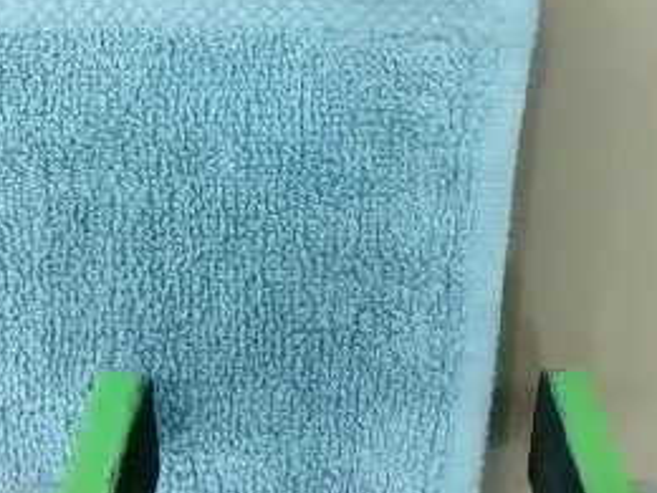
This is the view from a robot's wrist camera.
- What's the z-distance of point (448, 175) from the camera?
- ~14.4cm
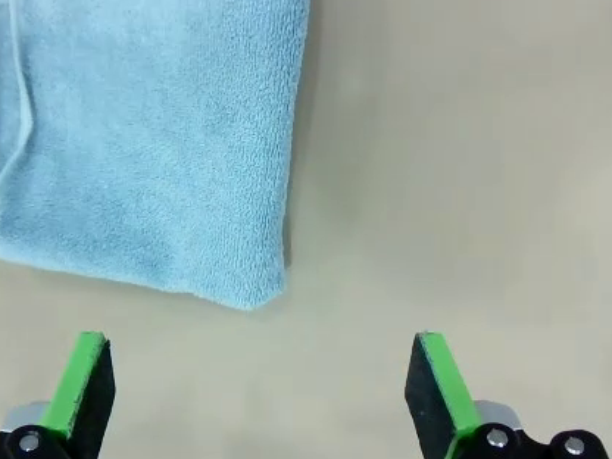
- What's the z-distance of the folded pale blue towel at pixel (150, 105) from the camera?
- ~25.6cm
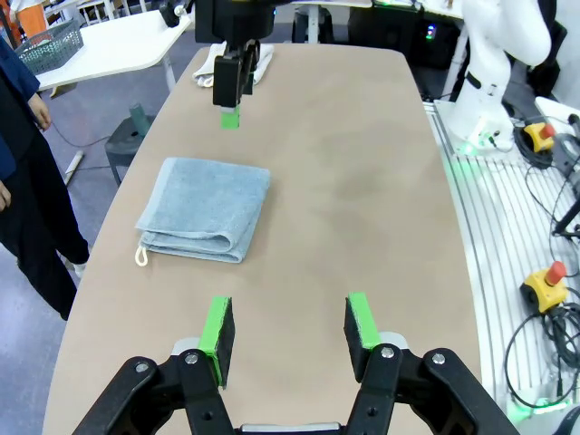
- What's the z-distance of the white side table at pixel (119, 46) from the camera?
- ~97.8cm
